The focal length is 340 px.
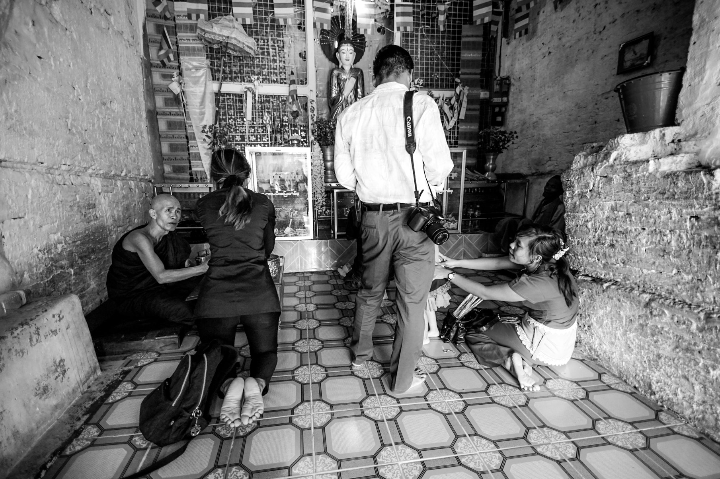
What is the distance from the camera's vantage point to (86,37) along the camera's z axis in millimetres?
3719

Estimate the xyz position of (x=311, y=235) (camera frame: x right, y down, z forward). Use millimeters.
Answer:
(-736, -56, 5157)

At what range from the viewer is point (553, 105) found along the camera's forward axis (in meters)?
5.78

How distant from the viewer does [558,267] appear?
8.10 ft

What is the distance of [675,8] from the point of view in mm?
3830

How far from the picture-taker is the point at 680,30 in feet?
12.4

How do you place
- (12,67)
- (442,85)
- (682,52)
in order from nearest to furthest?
(12,67) < (682,52) < (442,85)

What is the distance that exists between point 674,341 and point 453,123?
596 centimetres

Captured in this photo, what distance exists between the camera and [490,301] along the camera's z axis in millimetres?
3950

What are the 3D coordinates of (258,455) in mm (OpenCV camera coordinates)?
(-553, 1177, 1795)

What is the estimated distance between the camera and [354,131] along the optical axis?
2272 millimetres

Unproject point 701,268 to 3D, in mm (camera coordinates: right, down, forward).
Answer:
(2024, 174, 1987)

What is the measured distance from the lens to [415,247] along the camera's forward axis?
2152 millimetres

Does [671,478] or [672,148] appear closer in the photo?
[671,478]

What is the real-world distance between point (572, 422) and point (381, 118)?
7.39 feet

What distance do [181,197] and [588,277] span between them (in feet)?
20.8

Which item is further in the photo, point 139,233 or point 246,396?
point 139,233

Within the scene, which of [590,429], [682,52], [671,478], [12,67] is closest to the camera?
[671,478]

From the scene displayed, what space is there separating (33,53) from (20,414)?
2772 mm

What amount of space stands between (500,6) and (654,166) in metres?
6.34

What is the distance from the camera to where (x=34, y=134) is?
268cm

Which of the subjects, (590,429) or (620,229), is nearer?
(590,429)

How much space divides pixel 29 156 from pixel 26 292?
1057 millimetres
